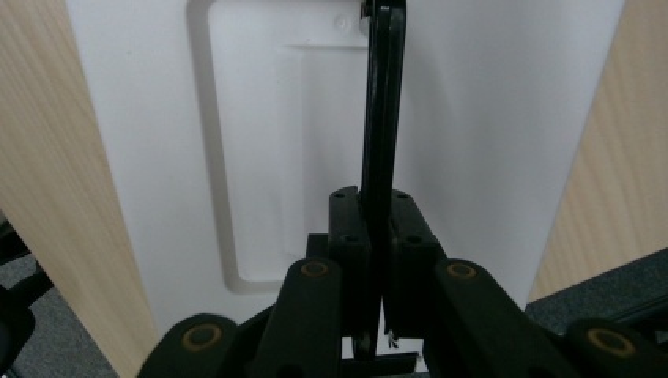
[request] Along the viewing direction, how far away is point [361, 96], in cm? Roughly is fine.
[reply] Roughly 17 cm
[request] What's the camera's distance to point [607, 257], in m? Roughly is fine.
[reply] Roughly 0.25 m
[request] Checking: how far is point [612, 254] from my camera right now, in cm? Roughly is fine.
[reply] Roughly 25 cm
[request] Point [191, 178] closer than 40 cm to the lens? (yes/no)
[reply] Yes
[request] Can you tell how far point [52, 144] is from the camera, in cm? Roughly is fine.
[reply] Roughly 20 cm
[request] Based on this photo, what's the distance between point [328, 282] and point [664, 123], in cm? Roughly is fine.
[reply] Roughly 28 cm
